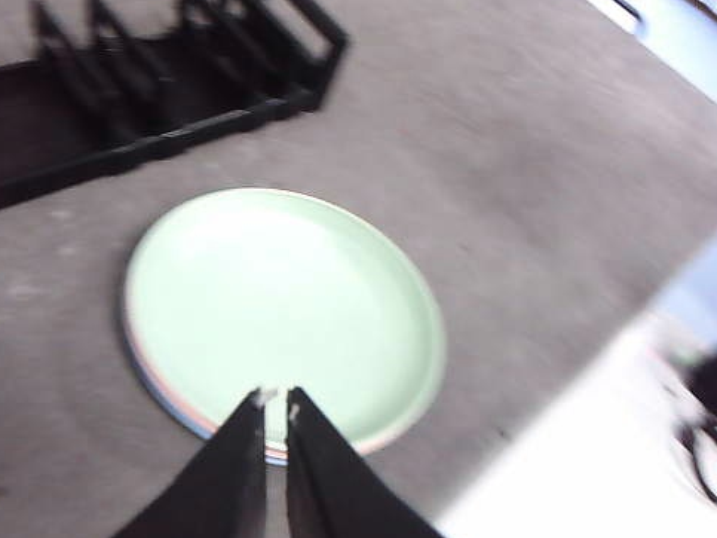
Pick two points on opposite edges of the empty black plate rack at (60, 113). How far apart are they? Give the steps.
Real span ~ 13.0 cm
Opposite edges: (40, 2), (97, 177)
Span in the image = sqrt((97 - 40)**2 + (177 - 2)**2) = 184 px
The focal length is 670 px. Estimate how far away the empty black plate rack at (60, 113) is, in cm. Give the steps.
Distance from the camera = focal length * real span / span in the image = 670 * 13.0 / 184 = 47.3 cm
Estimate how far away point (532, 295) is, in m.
0.560
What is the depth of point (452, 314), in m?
0.523
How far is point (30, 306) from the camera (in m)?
0.423
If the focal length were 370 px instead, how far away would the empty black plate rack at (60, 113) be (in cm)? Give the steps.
Distance from the camera = focal length * real span / span in the image = 370 * 13.0 / 184 = 26.1 cm
